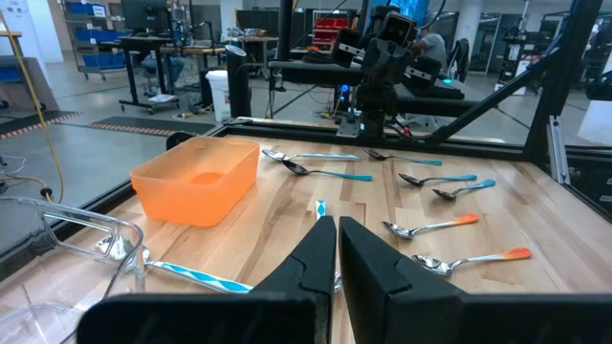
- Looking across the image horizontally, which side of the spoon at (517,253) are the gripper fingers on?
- left
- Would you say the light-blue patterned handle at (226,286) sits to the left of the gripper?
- yes
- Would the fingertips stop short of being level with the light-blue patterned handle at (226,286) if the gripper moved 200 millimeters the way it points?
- no
